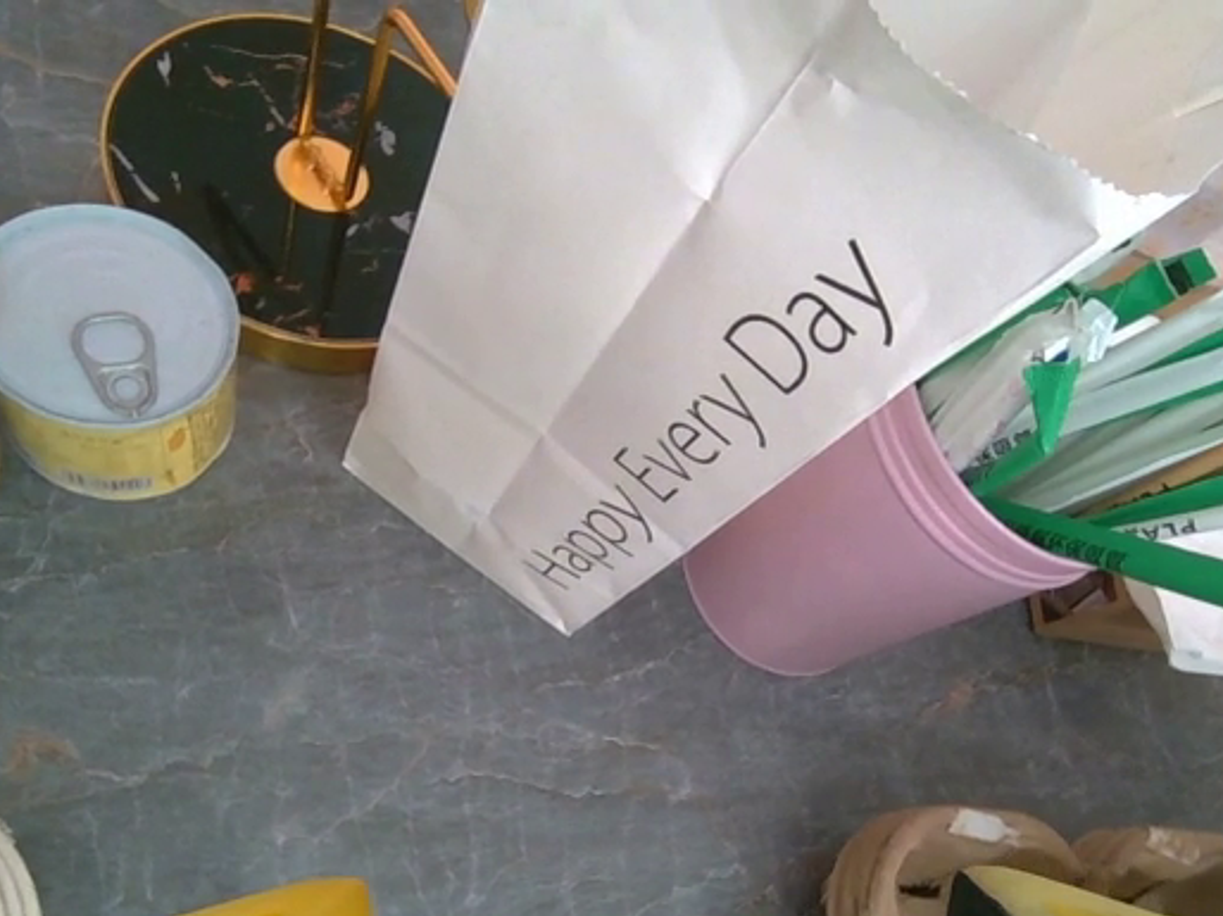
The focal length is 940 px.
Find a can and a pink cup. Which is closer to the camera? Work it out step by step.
Can: at (96, 320), depth: about 27.9 cm
Pink cup: at (869, 553), depth: about 31.3 cm
Comparison: 27.9 < 31.3
Closer: can
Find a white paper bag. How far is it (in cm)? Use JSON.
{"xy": [715, 224], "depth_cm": 18.7}
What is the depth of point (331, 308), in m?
0.36
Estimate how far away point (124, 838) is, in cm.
29.5
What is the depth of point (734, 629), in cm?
39.7
